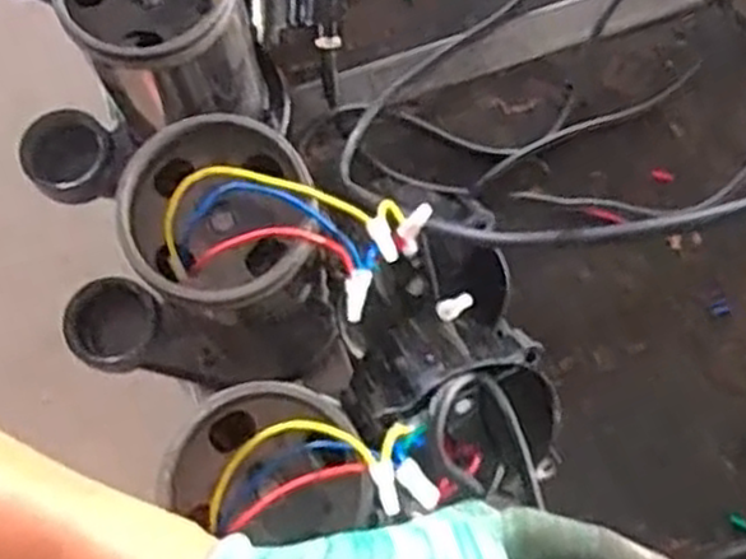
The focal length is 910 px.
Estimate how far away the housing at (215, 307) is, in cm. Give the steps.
Opposite edges: (61, 323), (337, 325)
True size: about 15.1 cm
Size in pixels = sqrt((337 - 61)^2 + (325 - 323)^2) = 276 px
Distance = focal length * true size / size in pixels = 910 * 15.1 / 276 = 49.8 cm
